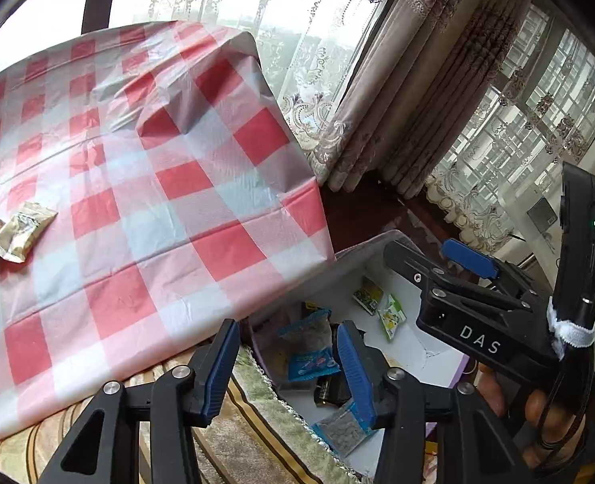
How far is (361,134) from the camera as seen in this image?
100.3 centimetres

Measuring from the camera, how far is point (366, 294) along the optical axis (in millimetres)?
417

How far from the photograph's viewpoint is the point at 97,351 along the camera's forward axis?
12.8cm

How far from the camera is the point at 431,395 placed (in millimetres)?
61

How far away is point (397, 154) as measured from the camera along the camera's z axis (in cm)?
146.3

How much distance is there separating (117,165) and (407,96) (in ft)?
3.613

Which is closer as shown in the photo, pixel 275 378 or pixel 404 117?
pixel 275 378

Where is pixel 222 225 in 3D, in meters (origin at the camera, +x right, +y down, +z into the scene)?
(-0.075, -0.018, 0.242)

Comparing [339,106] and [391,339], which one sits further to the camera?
[339,106]

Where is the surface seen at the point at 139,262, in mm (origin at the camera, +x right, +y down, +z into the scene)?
(-140, 16, 187)

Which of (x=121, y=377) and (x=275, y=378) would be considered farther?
(x=275, y=378)

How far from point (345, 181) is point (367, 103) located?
45.1 centimetres

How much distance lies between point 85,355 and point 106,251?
9.8 cm

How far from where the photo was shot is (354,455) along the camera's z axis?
0.244 meters

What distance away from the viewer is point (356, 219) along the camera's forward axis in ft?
4.663

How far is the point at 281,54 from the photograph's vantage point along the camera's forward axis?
705 mm

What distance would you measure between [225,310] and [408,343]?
366mm

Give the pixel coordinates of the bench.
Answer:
[179, 209]
